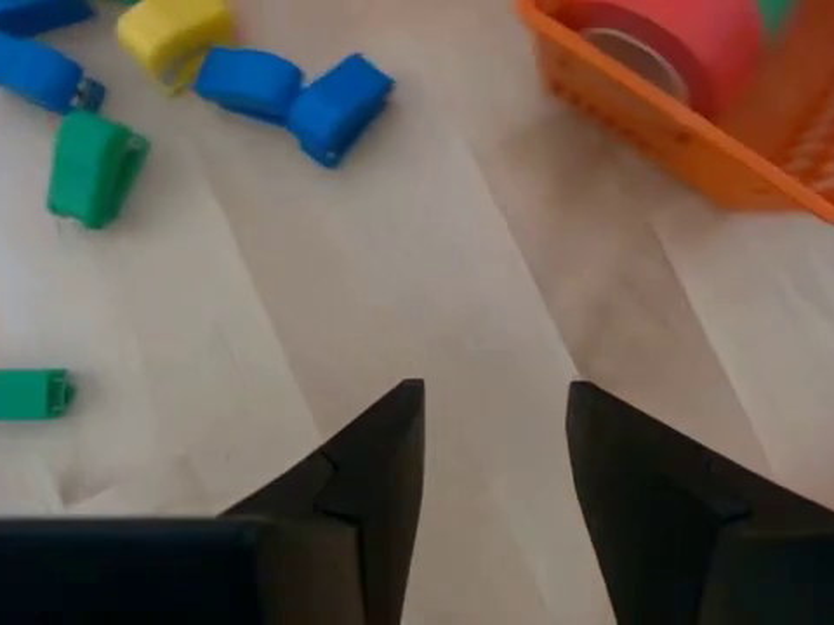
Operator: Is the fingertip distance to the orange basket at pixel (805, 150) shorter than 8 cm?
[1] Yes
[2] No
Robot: 2
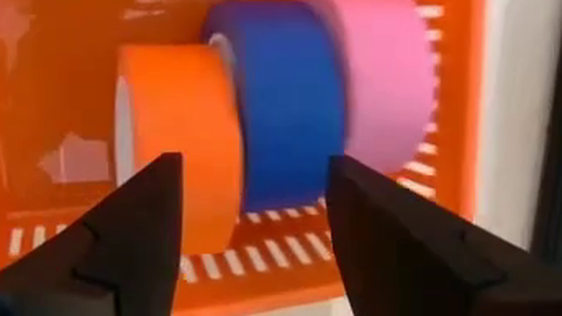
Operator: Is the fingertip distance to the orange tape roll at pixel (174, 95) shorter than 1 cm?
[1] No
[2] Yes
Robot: 1
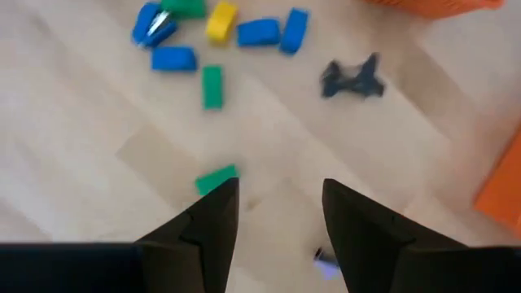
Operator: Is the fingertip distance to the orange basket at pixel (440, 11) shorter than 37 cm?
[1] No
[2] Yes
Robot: 2
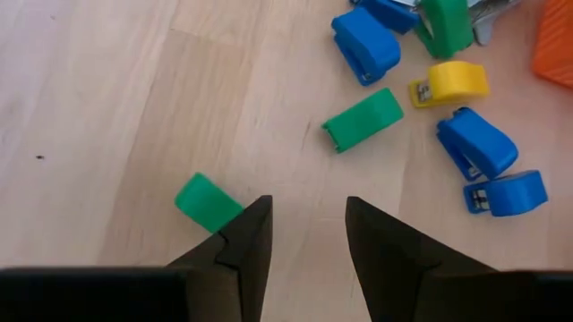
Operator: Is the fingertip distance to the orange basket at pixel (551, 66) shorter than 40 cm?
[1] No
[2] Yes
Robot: 2
